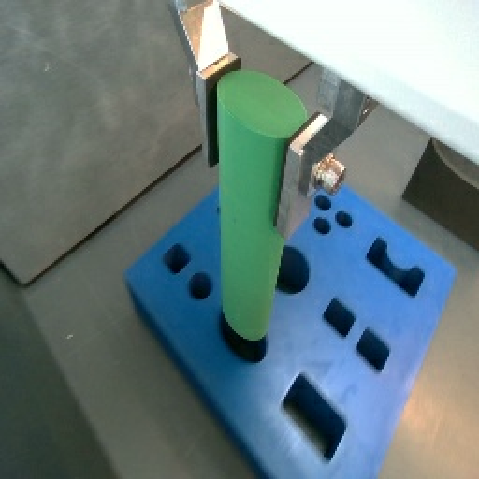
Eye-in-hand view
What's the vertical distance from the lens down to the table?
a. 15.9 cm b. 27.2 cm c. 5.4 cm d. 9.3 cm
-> b
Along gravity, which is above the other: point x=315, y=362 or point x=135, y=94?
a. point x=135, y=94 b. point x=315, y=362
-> a
